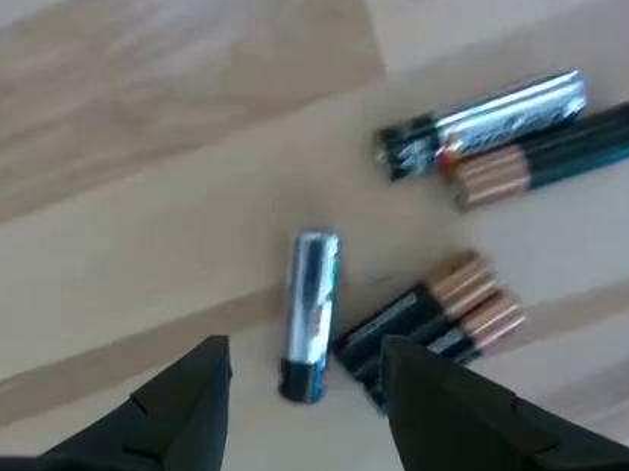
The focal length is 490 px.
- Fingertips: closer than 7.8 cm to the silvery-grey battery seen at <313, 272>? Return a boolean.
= true
